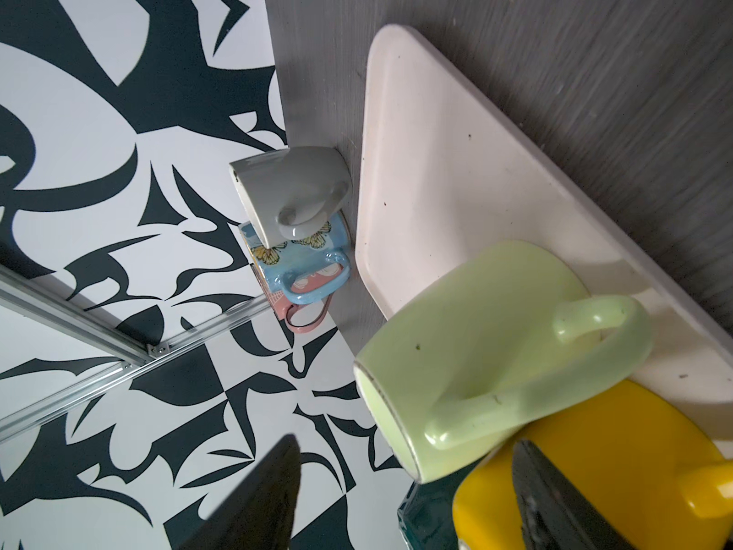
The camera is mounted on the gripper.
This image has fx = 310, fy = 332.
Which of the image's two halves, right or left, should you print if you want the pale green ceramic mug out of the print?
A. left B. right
A

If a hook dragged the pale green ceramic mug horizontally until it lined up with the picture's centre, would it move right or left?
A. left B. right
A

